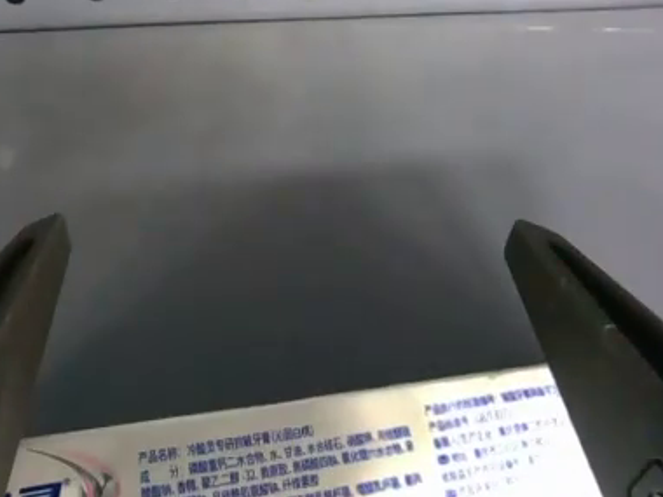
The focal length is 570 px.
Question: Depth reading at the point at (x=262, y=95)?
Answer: about 20.0 cm

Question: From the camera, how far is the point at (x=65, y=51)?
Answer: about 18.0 cm

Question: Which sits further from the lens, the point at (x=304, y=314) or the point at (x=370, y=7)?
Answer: the point at (x=370, y=7)

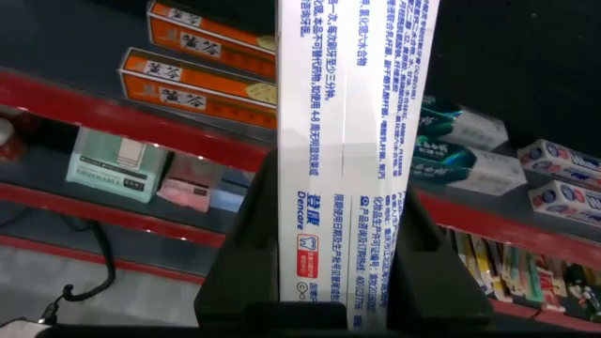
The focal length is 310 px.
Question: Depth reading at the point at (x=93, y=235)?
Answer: about 100.4 cm

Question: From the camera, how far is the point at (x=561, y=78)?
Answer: about 58.2 cm

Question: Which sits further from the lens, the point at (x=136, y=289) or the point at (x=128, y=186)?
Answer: the point at (x=136, y=289)

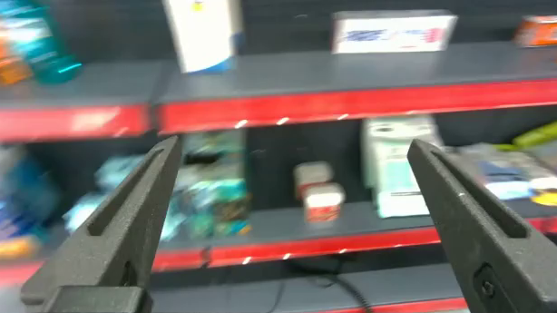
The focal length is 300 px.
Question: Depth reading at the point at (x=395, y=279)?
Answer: about 104.3 cm

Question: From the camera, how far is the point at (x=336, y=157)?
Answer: about 89.1 cm

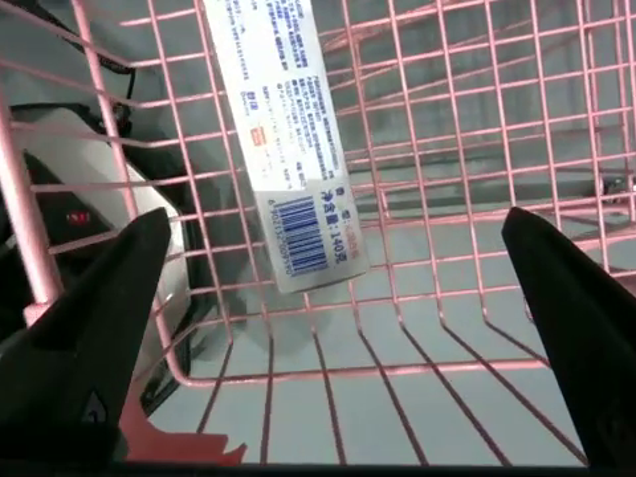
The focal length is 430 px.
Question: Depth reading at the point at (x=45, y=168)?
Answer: about 67.9 cm

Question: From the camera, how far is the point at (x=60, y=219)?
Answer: about 68.5 cm

